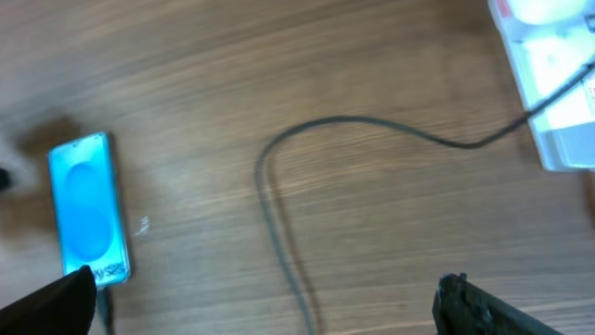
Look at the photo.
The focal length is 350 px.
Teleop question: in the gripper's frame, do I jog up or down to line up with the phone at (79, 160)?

down

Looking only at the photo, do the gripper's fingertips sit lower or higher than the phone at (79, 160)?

lower

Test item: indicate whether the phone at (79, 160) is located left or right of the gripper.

left

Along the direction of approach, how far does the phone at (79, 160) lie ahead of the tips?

approx. 24.2 cm

